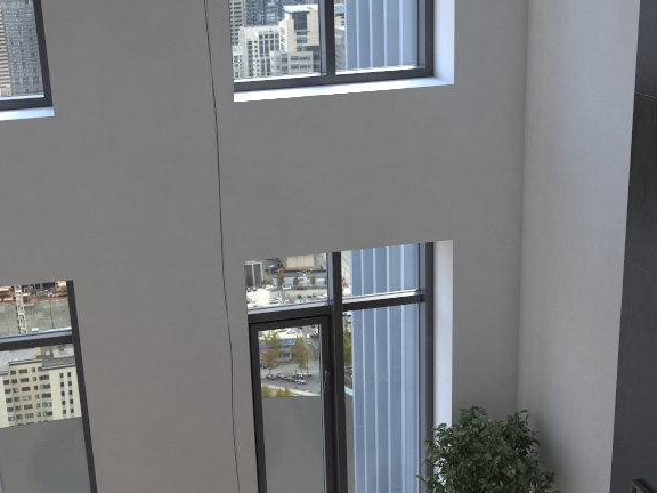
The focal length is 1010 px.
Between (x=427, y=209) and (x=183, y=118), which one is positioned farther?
(x=427, y=209)

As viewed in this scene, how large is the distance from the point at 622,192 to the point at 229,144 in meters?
2.14

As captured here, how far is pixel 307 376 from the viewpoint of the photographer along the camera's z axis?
681cm

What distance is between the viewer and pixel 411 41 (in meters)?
6.32

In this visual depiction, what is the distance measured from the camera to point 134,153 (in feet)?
18.5

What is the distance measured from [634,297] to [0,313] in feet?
12.4

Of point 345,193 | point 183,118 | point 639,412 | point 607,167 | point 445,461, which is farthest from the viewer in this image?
point 445,461

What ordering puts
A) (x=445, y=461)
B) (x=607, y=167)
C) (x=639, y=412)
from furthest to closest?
(x=445, y=461) → (x=607, y=167) → (x=639, y=412)

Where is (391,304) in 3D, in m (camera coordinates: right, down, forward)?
(0.42, 0.38, 6.73)

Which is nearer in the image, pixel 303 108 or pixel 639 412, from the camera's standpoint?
pixel 639 412

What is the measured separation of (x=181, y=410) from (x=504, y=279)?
7.13ft

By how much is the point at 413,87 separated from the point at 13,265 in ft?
8.25

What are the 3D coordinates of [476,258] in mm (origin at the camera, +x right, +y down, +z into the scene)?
(912, 75, 6336)

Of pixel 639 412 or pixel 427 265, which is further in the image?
pixel 427 265

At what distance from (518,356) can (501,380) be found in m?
0.19

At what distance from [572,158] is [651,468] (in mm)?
1836

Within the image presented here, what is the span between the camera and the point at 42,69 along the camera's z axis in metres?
5.70

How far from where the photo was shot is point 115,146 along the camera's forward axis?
18.3ft

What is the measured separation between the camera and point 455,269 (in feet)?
20.8

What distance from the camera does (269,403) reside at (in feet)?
22.3

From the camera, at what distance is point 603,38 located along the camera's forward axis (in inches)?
203

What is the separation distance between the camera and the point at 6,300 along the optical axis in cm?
616

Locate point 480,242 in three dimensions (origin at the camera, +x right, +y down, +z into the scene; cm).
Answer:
(94, -2, 631)
